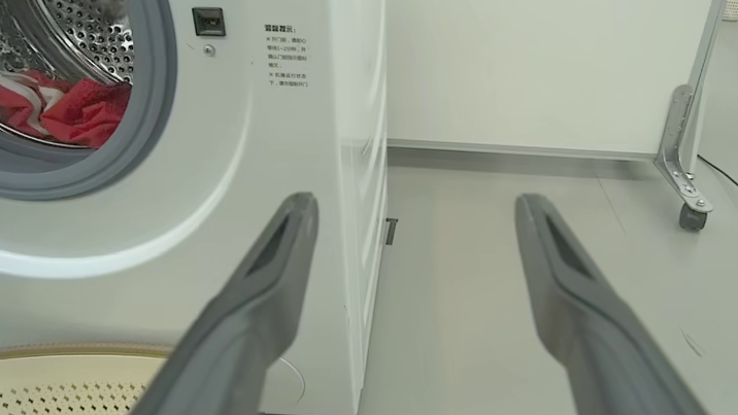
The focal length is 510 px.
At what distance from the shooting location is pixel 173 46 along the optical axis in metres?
0.360

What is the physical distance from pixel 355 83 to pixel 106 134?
0.243 meters

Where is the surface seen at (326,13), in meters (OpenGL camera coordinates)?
(-0.028, 0.125, -0.319)

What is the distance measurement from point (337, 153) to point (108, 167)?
0.627ft

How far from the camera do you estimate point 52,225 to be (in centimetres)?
46.3

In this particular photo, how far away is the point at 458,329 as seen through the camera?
70.4cm

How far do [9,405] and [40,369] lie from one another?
0.054 metres

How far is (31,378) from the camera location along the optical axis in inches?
20.10

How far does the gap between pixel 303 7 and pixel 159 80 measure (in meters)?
0.128

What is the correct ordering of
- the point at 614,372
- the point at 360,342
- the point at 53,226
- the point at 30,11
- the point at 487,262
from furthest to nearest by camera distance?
1. the point at 487,262
2. the point at 30,11
3. the point at 360,342
4. the point at 53,226
5. the point at 614,372

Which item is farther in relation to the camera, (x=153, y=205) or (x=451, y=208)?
(x=451, y=208)

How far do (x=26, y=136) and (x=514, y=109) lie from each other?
77.3 cm

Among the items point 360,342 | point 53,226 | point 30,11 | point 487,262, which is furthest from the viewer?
point 487,262

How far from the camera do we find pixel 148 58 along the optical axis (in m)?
0.361

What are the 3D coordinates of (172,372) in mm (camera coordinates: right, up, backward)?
(-25, -21, -67)

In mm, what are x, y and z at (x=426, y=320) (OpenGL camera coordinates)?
(79, -154, -717)

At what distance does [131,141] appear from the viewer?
0.402 metres

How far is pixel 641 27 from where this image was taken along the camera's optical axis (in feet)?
2.721

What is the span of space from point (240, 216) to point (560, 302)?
1.190ft

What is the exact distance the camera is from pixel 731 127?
1.235m

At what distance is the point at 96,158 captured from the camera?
16.35 inches

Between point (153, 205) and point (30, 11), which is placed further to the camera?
point (30, 11)
